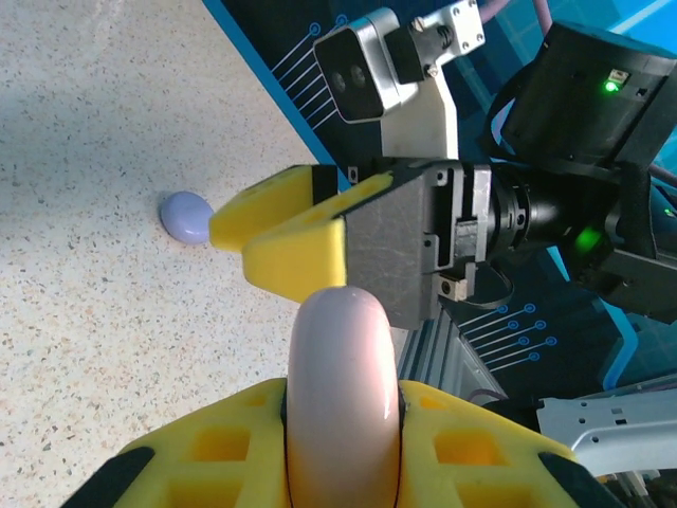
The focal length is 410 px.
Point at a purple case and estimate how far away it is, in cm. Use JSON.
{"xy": [186, 216], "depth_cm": 35.0}
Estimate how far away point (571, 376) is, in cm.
70.2
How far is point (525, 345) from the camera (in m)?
0.707
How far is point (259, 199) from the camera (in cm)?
20.6
